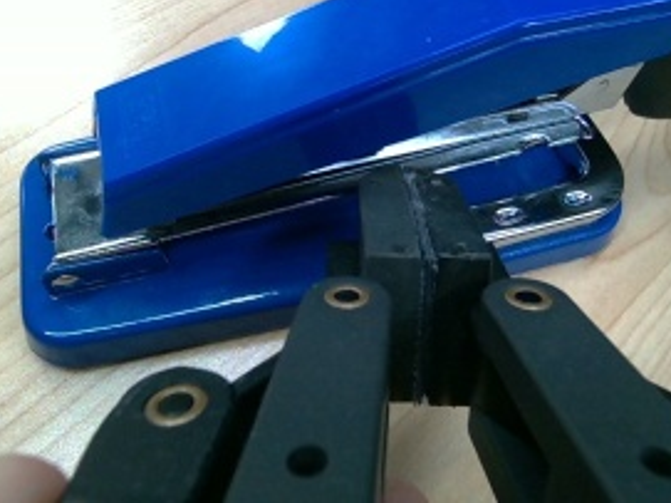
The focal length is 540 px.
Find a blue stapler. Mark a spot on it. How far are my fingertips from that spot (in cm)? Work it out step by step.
Where the fingertips would meet: pixel (397, 215), depth ~ 11.2 cm
Blue stapler: pixel (441, 73), depth ~ 8.5 cm
Ahead = object depth - fingertip depth = 8.5 - 11.2 = -2.7 cm
Right of the fingertips ~ 0.5 cm
Down from the fingertips ~ -2.3 cm
Total distance = sqrt(ahead**2 + right**2 + down**2) = sqrt((-2.7)**2 + 0.5**2 + (-2.3)**2) = 3.6 cm
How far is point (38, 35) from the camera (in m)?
0.15
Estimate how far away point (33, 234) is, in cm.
10.6
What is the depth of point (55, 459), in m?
0.10
